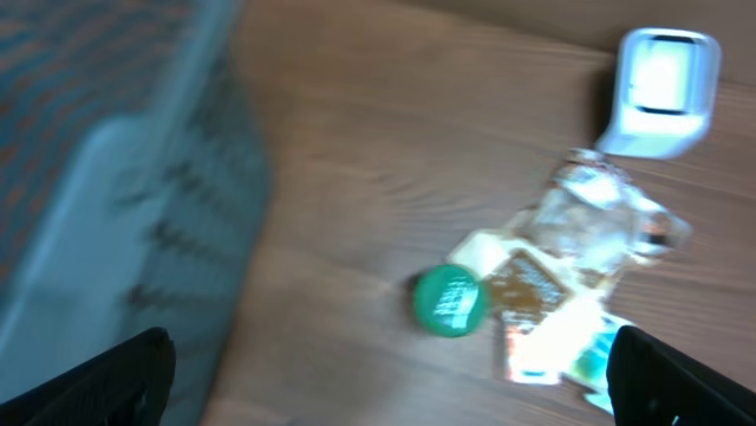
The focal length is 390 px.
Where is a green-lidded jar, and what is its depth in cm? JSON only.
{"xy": [450, 290], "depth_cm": 34.4}
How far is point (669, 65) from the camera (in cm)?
41.1
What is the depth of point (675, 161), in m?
0.47
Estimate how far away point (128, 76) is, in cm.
40.5
